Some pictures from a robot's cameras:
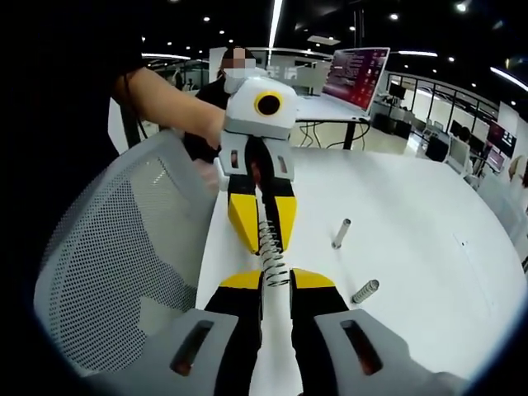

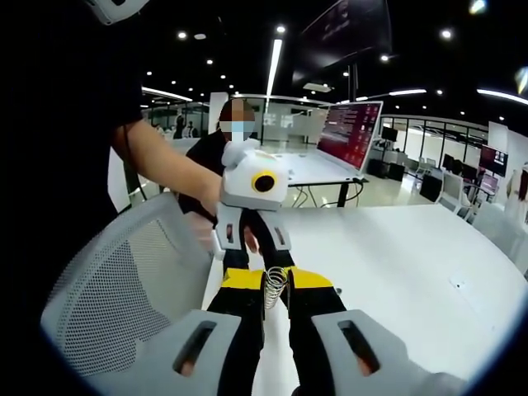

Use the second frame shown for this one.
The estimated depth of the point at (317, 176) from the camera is 47.6 cm.
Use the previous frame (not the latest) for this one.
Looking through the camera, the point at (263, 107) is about 14.8 cm away.
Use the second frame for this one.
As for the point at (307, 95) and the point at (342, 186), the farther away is the point at (307, 95).
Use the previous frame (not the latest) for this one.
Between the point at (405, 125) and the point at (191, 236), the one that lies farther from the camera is the point at (405, 125).
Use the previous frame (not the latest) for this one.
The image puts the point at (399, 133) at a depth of 381.4 cm.
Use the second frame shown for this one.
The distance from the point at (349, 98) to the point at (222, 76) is 517.7 cm.
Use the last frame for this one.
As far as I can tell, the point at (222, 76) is 424.0 cm from the camera.
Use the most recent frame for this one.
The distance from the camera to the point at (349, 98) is 55.8 cm.
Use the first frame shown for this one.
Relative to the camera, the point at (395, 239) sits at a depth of 26.8 cm.
